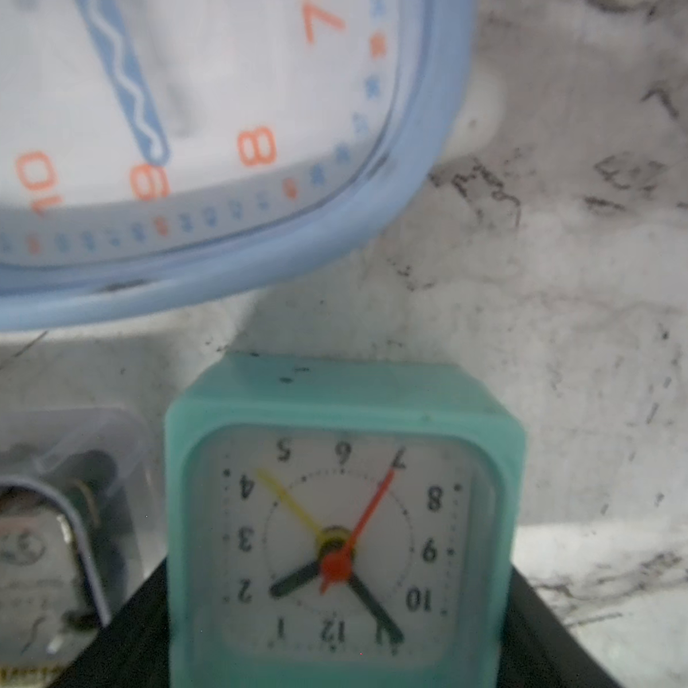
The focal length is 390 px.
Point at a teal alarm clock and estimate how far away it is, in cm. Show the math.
Pixel: (347, 593)
Edges: (168, 521), (515, 521)
Size in pixels = 515 - 168 = 347 px
True size ~ 5.8 cm
Depth = focal length * true size / size in pixels = 390 * 5.8 / 347 = 6.5 cm
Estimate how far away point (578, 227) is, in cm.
8.2
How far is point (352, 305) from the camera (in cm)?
8.6
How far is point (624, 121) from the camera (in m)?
0.077
